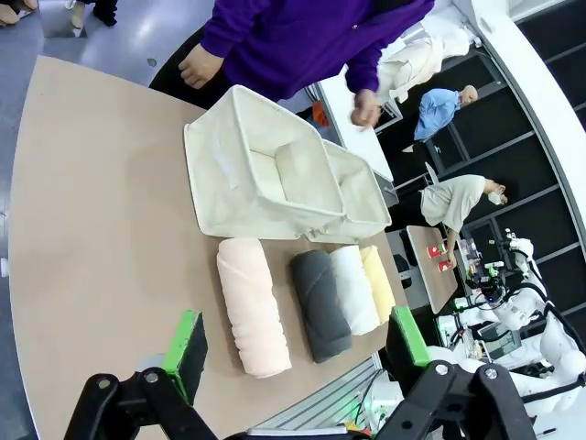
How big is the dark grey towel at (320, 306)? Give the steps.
Physical size ≈ 20.7 cm
Edges: (305, 253), (334, 355)
Size in pixels = √((334 − 305)² + (355 − 253)²) = 106 px
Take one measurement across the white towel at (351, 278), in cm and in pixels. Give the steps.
Physical size ≈ 20.5 cm
Edges: (343, 247), (365, 332)
Size in pixels = √((365 − 343)² + (332 − 247)²) = 88 px
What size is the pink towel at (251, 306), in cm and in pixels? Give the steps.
Physical size ≈ 21.5 cm
Edges: (236, 238), (268, 375)
Size in pixels = √((268 − 236)² + (375 − 238)²) = 141 px
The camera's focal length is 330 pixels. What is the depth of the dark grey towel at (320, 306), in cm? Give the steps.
Distance = focal length × physical size ÷ size in pixels = 330 × 20.7 ÷ 106 = 64.4 cm
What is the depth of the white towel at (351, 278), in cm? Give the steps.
Distance = focal length × physical size ÷ size in pixels = 330 × 20.5 ÷ 88 = 76.9 cm
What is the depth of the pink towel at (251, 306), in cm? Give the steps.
Distance = focal length × physical size ÷ size in pixels = 330 × 21.5 ÷ 141 = 50.3 cm
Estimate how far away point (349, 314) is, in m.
0.726
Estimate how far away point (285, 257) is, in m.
0.682
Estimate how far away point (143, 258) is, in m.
0.422
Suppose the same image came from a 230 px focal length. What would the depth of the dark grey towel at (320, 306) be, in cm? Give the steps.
Distance = focal length × physical size ÷ size in pixels = 230 × 20.7 ÷ 106 = 44.9 cm
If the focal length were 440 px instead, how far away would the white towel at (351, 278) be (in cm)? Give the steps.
Distance = focal length × physical size ÷ size in pixels = 440 × 20.5 ÷ 88 = 102.5 cm
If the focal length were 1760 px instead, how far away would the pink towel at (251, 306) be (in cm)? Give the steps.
Distance = focal length × physical size ÷ size in pixels = 1760 × 21.5 ÷ 141 = 268.4 cm
